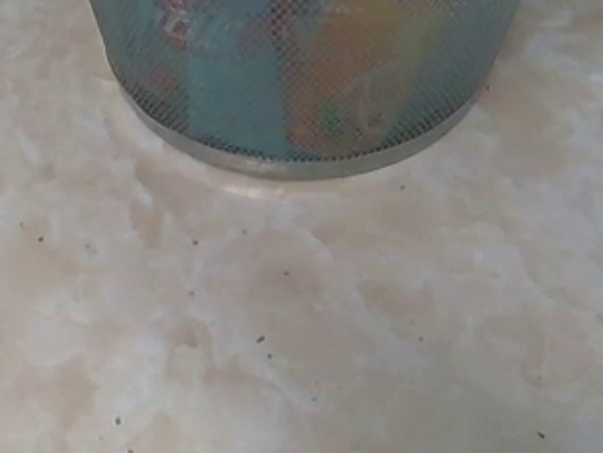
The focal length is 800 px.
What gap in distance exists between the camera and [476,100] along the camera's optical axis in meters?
0.423

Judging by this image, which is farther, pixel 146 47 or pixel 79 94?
pixel 79 94

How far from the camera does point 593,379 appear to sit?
1.120ft

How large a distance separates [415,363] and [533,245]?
0.271ft

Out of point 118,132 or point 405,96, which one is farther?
point 118,132

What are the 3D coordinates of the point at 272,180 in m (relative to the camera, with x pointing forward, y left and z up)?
(0.396, 0.015, 0.022)

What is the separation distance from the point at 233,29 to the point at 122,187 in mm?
120

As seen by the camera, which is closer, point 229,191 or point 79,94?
point 229,191

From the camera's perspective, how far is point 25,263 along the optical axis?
367 mm

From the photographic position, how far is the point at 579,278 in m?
0.368

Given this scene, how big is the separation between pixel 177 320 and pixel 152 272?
0.093 feet

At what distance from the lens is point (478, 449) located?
32.4 cm

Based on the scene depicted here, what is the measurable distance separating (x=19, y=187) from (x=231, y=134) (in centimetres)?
11.6

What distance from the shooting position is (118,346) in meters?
0.345

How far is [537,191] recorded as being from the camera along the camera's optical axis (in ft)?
1.293

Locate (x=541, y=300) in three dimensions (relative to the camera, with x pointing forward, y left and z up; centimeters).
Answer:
(36.1, -10.3, -3.2)

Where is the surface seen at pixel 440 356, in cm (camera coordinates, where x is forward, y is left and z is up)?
(34.5, -5.7, -5.5)

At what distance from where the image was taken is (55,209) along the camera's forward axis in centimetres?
38.4

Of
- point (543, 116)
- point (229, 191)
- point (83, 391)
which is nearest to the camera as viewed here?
point (83, 391)

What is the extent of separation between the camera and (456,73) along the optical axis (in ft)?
1.190

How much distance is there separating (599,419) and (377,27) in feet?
0.587

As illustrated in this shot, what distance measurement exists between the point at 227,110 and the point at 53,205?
0.105 metres

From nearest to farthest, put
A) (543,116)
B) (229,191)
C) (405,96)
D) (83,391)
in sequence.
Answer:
(83,391)
(405,96)
(229,191)
(543,116)
